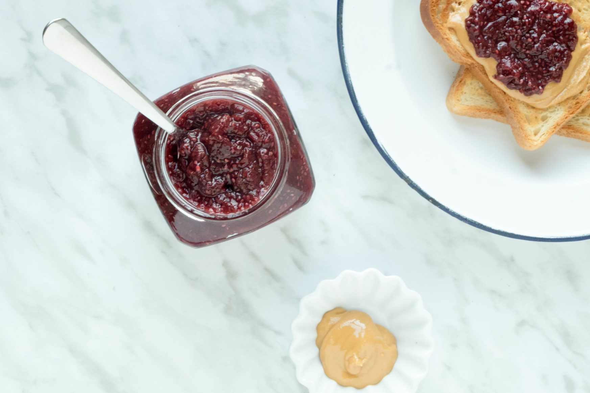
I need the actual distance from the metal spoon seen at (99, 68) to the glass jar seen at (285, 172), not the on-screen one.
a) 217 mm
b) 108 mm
b
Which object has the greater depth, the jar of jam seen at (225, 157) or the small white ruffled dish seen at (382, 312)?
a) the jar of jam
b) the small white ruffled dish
b
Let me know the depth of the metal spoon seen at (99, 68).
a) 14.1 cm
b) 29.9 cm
b
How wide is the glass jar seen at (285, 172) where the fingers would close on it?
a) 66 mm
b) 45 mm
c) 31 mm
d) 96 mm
d
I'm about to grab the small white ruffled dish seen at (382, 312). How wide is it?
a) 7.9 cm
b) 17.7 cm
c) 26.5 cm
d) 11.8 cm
a
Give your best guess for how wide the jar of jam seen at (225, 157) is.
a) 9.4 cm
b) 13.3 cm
a
